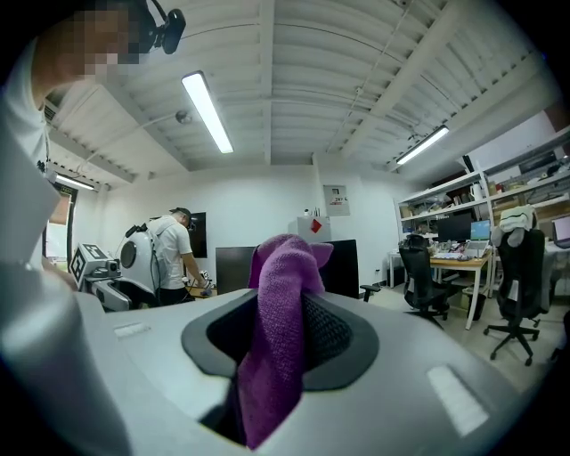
Of the point at (230, 280) and the point at (372, 226), the more remote from the camera is the point at (372, 226).
The point at (244, 274) and the point at (372, 226) sit about 260 centimeters from each other.
When the point at (225, 232) and the point at (244, 274) are compared by distance to the camera, the closer is the point at (244, 274).
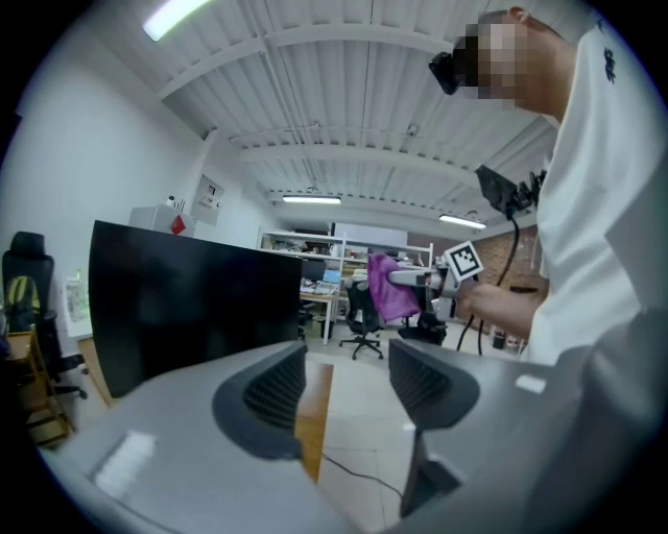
Of the point at (433, 286) and the point at (306, 288), the more remote from the camera is the point at (306, 288).
The cloth at (391, 287) and the point at (330, 359) sit about 175 centimeters from each other.
When the point at (413, 216) and the cloth at (391, 287) are compared by distance to the camera, the closer is the cloth at (391, 287).
